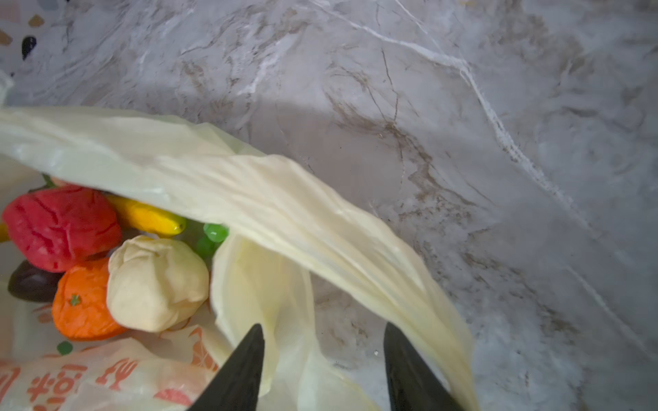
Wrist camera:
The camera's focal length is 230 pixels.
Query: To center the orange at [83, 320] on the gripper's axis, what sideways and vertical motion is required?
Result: It's 0.201 metres left and 0.078 metres down in the gripper's frame.
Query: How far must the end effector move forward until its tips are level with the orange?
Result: Approx. 0.067 metres.
